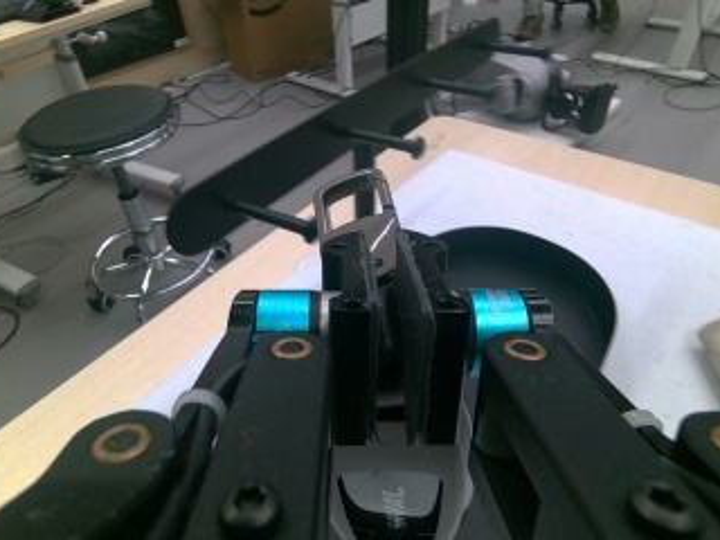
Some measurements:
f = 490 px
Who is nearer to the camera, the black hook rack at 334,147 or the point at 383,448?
the point at 383,448
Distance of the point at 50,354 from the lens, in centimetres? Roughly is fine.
114 centimetres
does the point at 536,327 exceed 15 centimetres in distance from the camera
no
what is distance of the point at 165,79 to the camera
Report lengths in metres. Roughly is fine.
2.33 metres
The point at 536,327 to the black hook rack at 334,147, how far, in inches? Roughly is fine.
6 inches
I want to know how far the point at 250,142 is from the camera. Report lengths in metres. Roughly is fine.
1.89 metres
